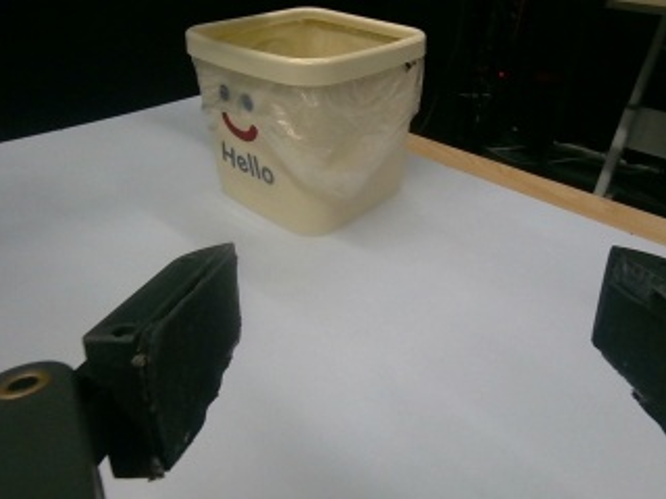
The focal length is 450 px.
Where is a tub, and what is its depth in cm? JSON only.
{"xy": [306, 146], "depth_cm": 34.0}
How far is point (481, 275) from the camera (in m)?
0.36
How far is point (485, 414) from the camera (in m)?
0.26
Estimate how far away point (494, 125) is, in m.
2.09
